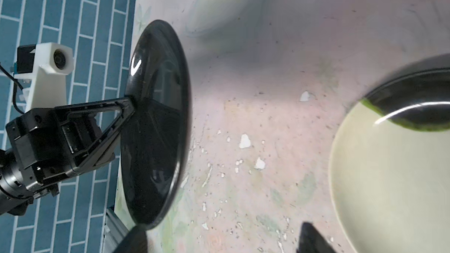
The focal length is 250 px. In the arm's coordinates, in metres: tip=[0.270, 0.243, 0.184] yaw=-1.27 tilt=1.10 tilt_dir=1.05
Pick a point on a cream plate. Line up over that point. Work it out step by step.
Cream plate: pixel (448, 177)
Where the gripper would land: (389, 195)
Offset right in the picture ≈ 0.038 m
Offset up in the picture ≈ 0.014 m
Picture right, in the arm's axes = (cos(yaw), sin(yaw)) = (cos(-1.27), sin(-1.27)) = (0.296, -0.955)
Picture up, in the arm's axes = (-sin(yaw), cos(yaw)) = (0.955, 0.296)
Move = offset right × picture right + offset up × picture up = 0.038 × (0.296, -0.955) + 0.014 × (0.955, 0.296) = (0.025, -0.032) m
Goal = tip + move = (0.270, 0.243) + (0.025, -0.032) = (0.295, 0.211) m
Length of the move = √(0.025² + (-0.032)²) = 0.041 m
Lined up to begin with (within 0.02 m)? 0.041 ≥ 0.02, so no
